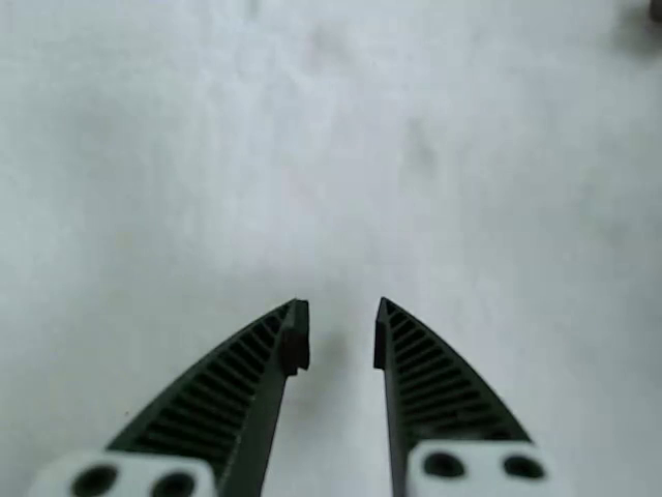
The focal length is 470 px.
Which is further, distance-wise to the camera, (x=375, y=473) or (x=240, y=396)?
(x=375, y=473)

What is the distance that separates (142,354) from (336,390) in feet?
0.212

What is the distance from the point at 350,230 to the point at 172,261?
60 mm

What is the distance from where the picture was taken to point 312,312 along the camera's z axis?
0.145 meters

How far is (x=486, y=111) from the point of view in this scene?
144 millimetres

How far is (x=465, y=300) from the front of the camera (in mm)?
138

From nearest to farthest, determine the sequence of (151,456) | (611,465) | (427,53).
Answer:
(151,456) < (611,465) < (427,53)

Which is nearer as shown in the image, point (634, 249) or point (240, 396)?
point (240, 396)

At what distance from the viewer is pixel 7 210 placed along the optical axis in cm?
16.8

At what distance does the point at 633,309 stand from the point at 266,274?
10.7 cm

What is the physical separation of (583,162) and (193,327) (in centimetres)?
13.0

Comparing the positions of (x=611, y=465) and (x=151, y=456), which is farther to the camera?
(x=611, y=465)

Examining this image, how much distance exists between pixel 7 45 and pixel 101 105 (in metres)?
0.051

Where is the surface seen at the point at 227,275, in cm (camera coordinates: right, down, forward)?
(-3.4, 0.9, 15.1)

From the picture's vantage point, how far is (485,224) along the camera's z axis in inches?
5.51

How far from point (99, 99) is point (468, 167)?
0.426ft

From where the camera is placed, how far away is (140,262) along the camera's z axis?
0.514ft

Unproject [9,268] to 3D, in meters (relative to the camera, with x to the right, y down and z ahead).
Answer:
(-0.113, 0.008, 0.164)

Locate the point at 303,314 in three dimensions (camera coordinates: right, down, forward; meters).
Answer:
(-0.008, 0.018, 0.128)

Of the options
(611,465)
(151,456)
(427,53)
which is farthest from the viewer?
(427,53)

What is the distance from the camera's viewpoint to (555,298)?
13.4 centimetres

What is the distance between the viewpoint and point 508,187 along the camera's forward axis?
0.140 meters

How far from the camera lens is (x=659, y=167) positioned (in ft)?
0.440
